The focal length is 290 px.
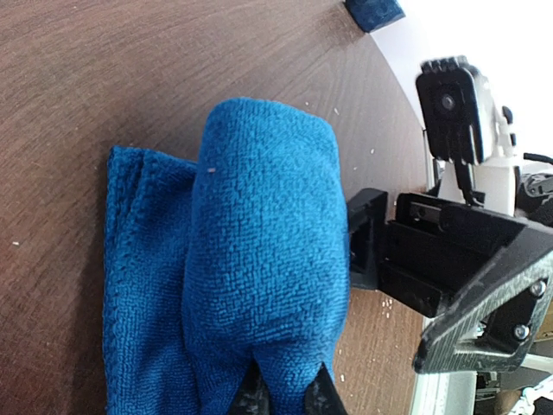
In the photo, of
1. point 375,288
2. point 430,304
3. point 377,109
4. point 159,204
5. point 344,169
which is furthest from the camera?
point 377,109

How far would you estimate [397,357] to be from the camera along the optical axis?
0.777 ft

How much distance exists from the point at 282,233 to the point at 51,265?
0.246 feet

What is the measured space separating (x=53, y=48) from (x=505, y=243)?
0.215 metres

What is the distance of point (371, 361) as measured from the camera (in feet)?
0.655

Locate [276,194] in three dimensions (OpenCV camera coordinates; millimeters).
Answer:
(-2, -6, 78)

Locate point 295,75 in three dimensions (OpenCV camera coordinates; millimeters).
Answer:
(9, -112, 213)

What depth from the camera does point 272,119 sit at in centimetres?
8.5

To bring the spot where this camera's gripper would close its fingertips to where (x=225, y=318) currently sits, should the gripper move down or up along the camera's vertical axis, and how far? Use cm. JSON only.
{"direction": "up", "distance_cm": 2.7}

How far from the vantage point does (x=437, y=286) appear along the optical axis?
145 mm

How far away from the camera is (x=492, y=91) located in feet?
0.350

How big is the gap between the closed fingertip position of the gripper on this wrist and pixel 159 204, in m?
0.075

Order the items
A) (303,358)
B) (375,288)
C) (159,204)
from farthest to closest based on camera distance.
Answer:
1. (375,288)
2. (159,204)
3. (303,358)

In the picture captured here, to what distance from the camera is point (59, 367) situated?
0.064 metres

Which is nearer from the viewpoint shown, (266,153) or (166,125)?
(266,153)

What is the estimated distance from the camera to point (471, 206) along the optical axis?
133 mm

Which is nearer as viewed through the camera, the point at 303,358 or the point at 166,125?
the point at 303,358

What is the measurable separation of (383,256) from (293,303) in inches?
4.84

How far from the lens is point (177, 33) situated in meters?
0.132

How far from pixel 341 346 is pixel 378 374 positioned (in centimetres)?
6.6

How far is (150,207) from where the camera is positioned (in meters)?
0.099

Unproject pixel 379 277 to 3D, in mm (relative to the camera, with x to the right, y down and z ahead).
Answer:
(62, 39, 179)

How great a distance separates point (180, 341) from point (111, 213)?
0.170ft

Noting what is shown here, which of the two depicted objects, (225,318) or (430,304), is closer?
(225,318)

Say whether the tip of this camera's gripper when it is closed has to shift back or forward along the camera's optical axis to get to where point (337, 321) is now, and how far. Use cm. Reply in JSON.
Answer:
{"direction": "back", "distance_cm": 1.7}

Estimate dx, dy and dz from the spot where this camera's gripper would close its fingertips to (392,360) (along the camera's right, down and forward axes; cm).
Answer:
(9.7, 7.6, 13.5)

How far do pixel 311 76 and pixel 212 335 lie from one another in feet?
0.749
